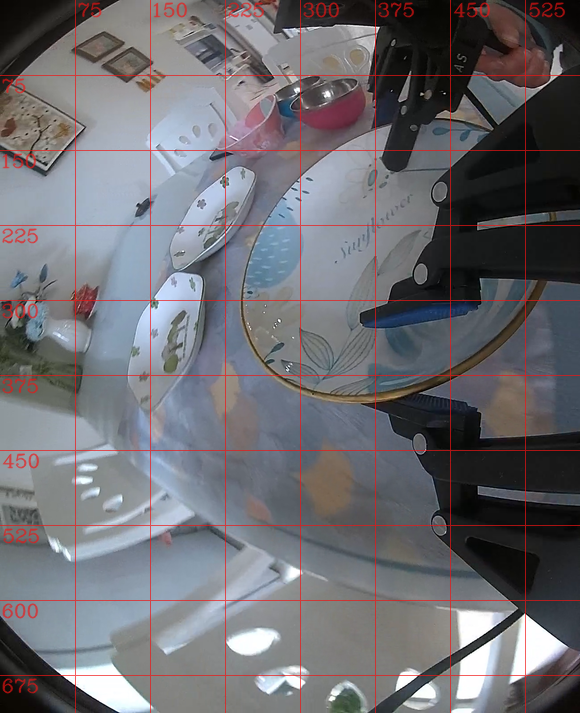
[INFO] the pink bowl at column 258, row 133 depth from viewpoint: 33.0 cm
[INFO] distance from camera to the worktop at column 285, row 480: 21.9 cm
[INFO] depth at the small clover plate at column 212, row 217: 40.3 cm
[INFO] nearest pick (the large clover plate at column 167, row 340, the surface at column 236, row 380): The surface at column 236, row 380
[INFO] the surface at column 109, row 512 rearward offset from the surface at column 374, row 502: 14.4 cm
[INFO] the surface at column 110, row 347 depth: 51.8 cm
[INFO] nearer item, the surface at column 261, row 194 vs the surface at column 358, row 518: The surface at column 358, row 518
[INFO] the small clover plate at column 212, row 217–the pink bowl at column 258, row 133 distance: 16.8 cm
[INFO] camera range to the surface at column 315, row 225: 19.1 cm
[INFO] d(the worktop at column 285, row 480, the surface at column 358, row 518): 7.1 cm
